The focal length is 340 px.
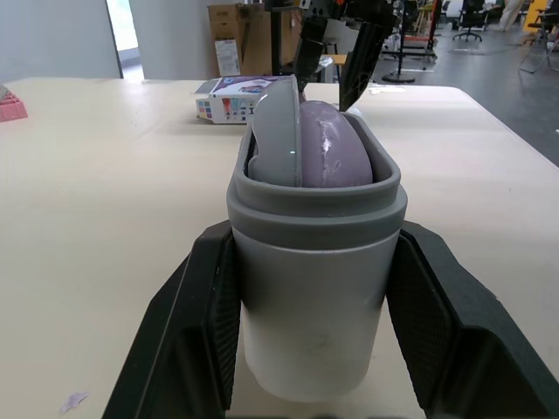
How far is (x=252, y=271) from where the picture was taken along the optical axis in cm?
7.9

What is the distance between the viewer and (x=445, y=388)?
6.5cm

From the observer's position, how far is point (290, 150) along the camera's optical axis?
77mm

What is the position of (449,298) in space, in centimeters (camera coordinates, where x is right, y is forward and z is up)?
(3.1, 6.2, -1.6)

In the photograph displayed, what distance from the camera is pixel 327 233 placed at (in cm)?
6.8

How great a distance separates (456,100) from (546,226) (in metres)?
0.336

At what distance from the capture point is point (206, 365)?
6.3 cm

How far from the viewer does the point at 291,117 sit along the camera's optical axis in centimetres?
8.1

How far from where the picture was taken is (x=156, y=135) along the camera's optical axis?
393 mm

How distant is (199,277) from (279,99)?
1.86 inches

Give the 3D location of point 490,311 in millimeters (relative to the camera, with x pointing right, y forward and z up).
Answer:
(38, 61, -18)

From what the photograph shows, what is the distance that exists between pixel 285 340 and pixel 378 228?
3.8 centimetres

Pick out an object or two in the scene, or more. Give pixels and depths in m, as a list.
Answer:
- grey soap case [314, 287]: 0.074 m

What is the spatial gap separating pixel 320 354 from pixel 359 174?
4.6 cm

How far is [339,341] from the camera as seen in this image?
0.085 metres

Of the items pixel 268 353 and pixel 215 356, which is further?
pixel 268 353
